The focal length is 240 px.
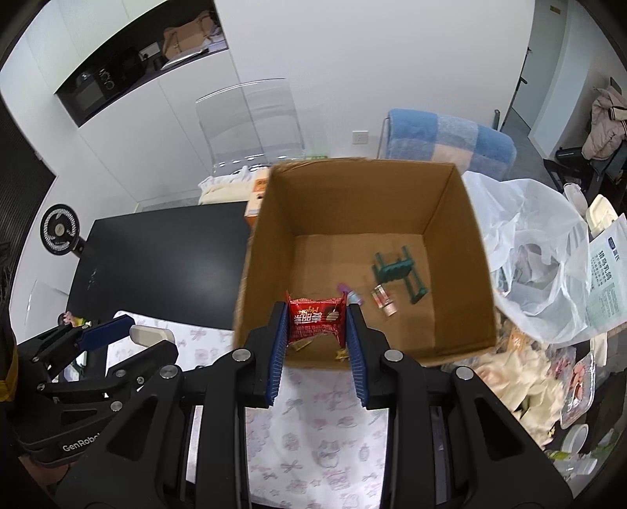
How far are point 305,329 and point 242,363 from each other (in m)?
0.051

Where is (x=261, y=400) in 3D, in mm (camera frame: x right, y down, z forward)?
(-15, 44, 62)

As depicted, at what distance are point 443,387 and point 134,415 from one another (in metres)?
0.092

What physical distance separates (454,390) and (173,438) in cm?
8.0

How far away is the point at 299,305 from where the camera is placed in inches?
4.50

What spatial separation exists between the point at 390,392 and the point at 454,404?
0.83 inches

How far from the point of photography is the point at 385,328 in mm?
396

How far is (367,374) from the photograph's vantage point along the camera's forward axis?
6.9 cm

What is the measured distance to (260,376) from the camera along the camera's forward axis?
0.068 m

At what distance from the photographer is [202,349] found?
0.396 meters

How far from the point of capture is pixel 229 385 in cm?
5.9

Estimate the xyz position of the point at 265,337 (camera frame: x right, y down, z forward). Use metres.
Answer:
(-0.018, 0.031, 0.086)

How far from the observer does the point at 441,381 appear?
6.1 centimetres

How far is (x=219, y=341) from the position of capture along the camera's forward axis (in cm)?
40.4

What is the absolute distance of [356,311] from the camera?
104mm

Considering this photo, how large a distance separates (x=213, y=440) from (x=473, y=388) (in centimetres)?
7.1

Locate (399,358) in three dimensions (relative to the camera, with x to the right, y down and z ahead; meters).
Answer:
(0.028, 0.033, 0.069)
